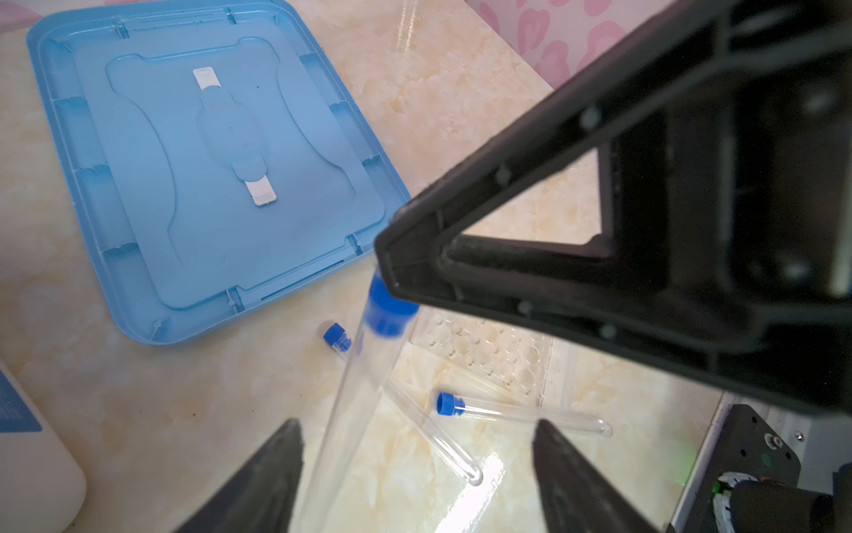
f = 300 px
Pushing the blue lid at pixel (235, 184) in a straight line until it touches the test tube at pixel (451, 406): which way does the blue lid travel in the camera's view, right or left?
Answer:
Right.
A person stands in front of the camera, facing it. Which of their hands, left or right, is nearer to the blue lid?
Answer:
Right.
